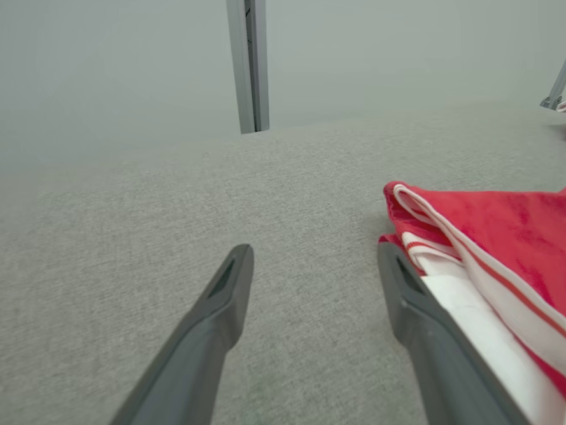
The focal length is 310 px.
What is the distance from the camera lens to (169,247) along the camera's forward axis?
7.52 inches

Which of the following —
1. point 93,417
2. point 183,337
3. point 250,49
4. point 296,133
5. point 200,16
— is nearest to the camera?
point 183,337

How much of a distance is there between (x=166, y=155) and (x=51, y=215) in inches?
4.31

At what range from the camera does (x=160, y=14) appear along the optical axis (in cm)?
50.4

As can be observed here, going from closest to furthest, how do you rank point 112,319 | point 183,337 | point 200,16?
point 183,337
point 112,319
point 200,16

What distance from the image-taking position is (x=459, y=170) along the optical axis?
0.853 ft

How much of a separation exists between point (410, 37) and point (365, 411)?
2.492 ft

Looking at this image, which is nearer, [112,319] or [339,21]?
[112,319]

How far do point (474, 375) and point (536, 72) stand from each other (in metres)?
1.133

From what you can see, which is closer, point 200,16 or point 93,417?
point 93,417

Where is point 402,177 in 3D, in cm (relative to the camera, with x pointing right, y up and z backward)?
(9.8, 2.9, -24.8)

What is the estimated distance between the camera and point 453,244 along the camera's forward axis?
0.165 meters

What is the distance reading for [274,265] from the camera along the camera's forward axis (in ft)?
0.571

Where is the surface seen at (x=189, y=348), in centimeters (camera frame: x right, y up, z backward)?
(-2.1, -3.0, -7.1)

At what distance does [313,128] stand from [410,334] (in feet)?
1.006

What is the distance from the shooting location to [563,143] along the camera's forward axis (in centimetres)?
31.5

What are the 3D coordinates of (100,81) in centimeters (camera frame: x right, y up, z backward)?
(-27.9, 20.1, -52.2)

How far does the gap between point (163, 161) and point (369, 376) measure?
253 millimetres

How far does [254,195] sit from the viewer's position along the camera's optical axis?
0.233m

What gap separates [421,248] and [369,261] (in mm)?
30

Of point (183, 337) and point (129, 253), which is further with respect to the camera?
point (129, 253)

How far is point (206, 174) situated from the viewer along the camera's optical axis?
0.264 metres

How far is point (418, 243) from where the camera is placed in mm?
168
